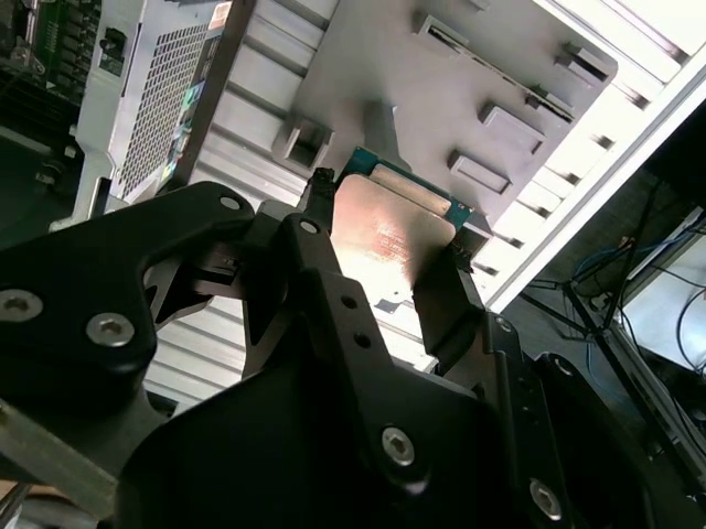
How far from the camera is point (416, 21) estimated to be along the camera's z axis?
0.331 metres

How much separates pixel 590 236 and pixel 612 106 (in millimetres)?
1148

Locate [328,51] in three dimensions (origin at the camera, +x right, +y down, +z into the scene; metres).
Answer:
(-0.018, -0.167, 0.345)

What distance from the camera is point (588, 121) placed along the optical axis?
37.3 centimetres

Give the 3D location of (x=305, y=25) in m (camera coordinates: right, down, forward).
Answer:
(-0.036, -0.185, 0.339)

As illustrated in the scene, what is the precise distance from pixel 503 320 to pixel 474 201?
0.309 metres

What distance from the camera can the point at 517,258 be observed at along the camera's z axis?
1.480 ft

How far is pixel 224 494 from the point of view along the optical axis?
0.053 metres

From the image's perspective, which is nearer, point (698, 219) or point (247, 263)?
point (247, 263)

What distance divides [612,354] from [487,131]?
3.089ft

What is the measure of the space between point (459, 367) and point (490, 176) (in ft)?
1.015

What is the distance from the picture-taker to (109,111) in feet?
0.694

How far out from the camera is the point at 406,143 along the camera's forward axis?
0.382 meters

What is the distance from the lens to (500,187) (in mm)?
393

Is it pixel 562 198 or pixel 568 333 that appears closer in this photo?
pixel 562 198

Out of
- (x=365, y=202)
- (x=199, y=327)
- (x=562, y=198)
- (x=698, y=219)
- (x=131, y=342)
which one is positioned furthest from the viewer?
(x=698, y=219)

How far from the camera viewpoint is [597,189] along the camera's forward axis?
40.8cm

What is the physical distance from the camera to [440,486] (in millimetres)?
65

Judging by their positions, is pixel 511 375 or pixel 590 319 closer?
pixel 511 375

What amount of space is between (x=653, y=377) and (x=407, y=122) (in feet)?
3.681

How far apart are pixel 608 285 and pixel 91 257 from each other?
1581 millimetres

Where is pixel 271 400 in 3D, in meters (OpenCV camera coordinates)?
(-0.012, 0.021, 0.068)

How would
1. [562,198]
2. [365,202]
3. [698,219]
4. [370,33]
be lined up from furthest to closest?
[698,219] > [562,198] > [370,33] > [365,202]
